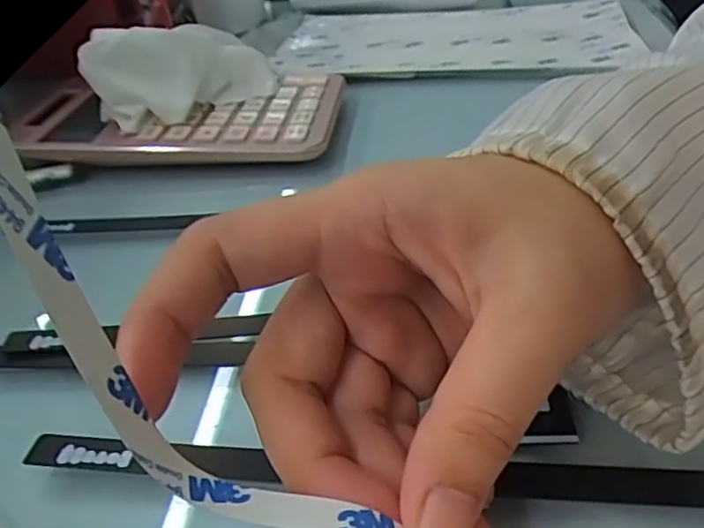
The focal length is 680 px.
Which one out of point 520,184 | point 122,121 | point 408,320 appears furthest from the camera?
point 122,121

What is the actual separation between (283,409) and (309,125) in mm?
217

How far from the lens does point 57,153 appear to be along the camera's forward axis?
346mm

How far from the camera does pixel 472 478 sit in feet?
0.463

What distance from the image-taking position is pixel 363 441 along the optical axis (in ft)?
0.540

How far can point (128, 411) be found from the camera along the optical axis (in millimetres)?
136

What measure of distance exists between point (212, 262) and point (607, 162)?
9.5 centimetres

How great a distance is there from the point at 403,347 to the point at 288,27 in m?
0.413

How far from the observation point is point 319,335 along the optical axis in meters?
0.167

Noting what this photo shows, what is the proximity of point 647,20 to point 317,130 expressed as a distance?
0.984 ft

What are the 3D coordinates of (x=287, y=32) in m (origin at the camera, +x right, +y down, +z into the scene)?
(-0.050, -0.178, 0.522)

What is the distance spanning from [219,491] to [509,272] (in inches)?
3.04

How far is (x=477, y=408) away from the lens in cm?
14.1

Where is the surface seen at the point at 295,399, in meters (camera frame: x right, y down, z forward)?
(-0.013, 0.032, 0.161)

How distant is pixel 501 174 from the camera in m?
0.163

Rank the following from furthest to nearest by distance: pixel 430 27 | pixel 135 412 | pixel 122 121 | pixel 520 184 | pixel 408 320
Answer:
1. pixel 430 27
2. pixel 122 121
3. pixel 408 320
4. pixel 520 184
5. pixel 135 412

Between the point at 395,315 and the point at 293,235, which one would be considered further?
the point at 395,315

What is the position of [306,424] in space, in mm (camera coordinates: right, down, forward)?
(-10, 37, 157)

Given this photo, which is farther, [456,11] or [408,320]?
[456,11]

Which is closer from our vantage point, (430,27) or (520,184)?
(520,184)

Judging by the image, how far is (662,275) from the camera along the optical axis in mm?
151

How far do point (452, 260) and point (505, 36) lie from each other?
358 millimetres

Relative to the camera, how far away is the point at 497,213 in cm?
15.5
